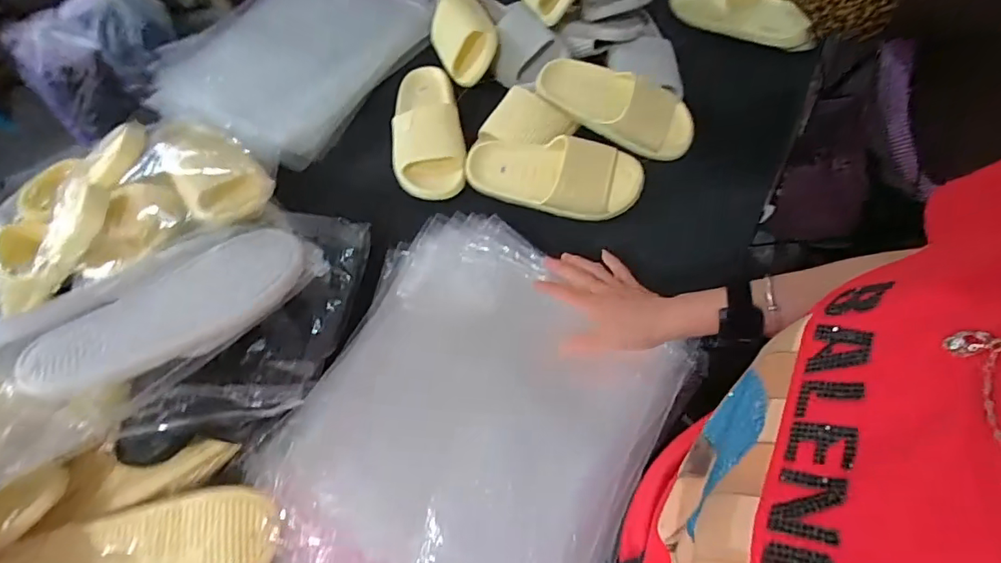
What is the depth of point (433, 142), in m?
0.770
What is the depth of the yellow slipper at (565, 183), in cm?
73.6
